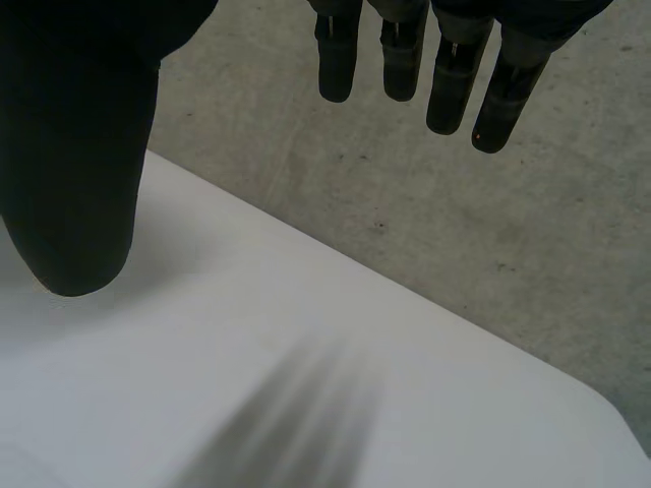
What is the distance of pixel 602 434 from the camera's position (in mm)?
522

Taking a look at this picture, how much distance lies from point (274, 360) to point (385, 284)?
1.020 ft

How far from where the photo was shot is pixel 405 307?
61.7cm

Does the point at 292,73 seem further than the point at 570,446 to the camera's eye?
Yes

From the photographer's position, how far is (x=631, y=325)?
592 millimetres

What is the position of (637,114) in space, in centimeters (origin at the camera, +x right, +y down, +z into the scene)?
(42.7, -17.1, 53.7)

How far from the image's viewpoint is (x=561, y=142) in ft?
1.877

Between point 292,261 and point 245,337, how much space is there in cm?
20.8

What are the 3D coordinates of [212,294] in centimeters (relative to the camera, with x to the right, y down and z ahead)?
(-12.0, 5.9, 43.9)

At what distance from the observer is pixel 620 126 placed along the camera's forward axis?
54.6cm

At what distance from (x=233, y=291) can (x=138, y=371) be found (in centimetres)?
16.0

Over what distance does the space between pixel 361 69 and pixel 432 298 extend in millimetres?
394

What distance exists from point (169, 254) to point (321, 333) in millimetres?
202

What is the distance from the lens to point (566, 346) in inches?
24.71

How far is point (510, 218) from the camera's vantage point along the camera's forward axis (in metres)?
0.615

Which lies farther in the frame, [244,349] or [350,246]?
[350,246]

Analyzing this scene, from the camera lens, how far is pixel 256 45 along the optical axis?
688 millimetres

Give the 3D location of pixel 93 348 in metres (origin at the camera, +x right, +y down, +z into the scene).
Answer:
(-0.181, 0.085, 0.315)

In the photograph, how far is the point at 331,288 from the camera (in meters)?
0.572

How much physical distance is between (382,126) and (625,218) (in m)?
0.376
